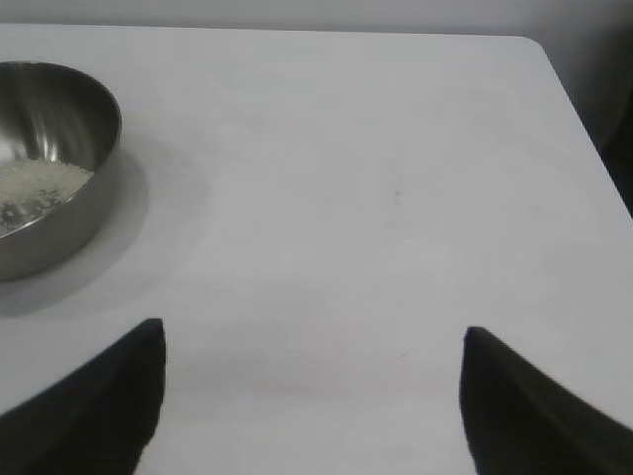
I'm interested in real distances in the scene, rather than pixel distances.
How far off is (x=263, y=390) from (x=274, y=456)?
0.04 m

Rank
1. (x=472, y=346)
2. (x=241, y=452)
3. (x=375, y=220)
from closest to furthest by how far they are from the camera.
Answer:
1. (x=472, y=346)
2. (x=241, y=452)
3. (x=375, y=220)

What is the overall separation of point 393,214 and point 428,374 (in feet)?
0.49

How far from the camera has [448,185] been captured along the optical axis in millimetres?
476

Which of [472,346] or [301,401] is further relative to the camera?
[301,401]

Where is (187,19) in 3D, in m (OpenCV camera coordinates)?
(-0.182, -0.308, 0.717)

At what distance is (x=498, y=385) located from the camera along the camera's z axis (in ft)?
0.33

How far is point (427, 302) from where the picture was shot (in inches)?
15.48

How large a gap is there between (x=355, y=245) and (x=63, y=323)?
0.757 ft

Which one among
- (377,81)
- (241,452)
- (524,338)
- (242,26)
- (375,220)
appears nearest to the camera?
(241,452)

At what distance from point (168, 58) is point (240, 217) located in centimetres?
28.6

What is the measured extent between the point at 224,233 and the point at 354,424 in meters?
0.19

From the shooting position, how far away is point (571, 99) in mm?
764

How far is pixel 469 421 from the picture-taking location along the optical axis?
114mm

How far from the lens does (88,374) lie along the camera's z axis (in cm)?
9.3

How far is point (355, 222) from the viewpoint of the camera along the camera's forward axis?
446 millimetres

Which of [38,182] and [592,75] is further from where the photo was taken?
[592,75]

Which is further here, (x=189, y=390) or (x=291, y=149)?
(x=291, y=149)

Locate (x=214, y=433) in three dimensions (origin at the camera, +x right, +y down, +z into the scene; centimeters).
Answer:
(-6.5, 12.5, 32.9)

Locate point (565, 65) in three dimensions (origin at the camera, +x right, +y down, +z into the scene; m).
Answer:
(0.353, -0.244, 0.723)

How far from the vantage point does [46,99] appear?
0.47m

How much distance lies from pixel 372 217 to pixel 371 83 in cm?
21.0

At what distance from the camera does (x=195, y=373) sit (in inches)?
13.98
